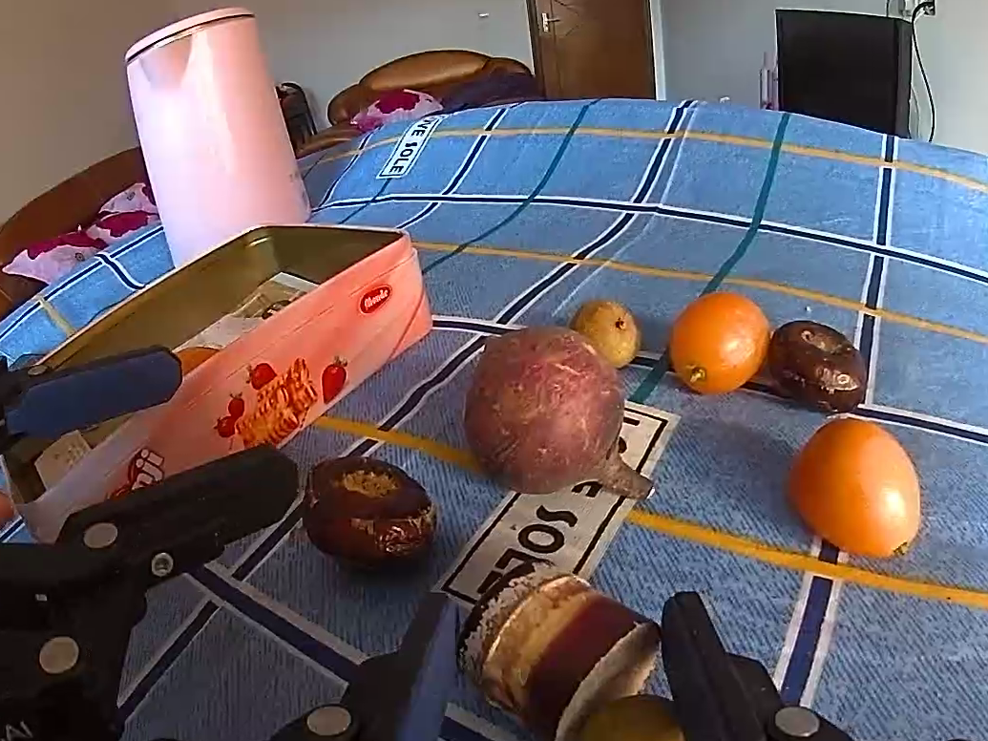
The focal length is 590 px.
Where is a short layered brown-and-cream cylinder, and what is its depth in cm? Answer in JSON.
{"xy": [553, 660], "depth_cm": 10.2}
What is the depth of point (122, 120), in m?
2.541
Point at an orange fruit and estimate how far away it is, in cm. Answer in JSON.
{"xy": [720, 342], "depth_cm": 19.2}
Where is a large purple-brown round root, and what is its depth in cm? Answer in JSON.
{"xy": [548, 407], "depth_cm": 14.7}
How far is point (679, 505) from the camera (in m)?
0.170
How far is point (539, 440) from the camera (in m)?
0.149
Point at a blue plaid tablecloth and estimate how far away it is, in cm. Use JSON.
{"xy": [977, 717], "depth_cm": 10.2}
